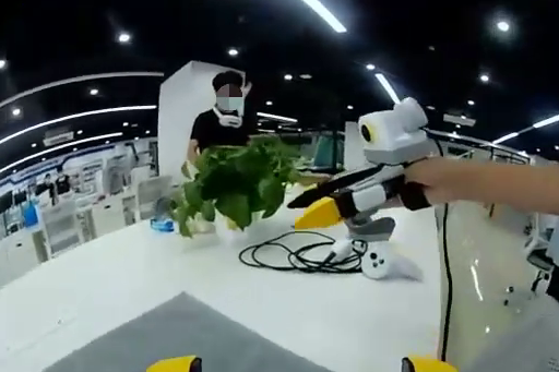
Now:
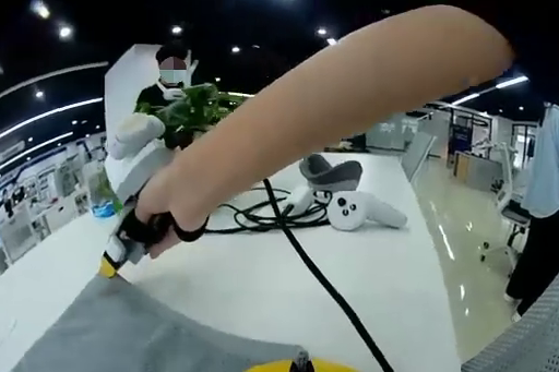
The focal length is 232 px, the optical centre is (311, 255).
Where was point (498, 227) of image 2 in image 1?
[524, 272]
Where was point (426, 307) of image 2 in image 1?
[420, 343]
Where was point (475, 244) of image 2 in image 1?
[502, 287]
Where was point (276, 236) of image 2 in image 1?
[319, 278]
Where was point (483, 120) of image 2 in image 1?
[521, 159]
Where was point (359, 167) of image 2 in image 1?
[393, 222]
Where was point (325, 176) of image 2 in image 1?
[364, 228]
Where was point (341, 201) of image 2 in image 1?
[373, 255]
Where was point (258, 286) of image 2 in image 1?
[305, 316]
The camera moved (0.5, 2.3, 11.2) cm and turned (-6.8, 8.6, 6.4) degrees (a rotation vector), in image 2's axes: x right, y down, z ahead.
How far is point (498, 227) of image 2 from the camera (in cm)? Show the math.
Match in image 1: (524, 272)
Lens distortion: too large to triangulate
Estimated depth ≈ 247.7 cm
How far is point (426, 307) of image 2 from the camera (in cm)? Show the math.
Match in image 1: (420, 343)
Lens distortion: too large to triangulate
Estimated depth ≈ 22.1 cm
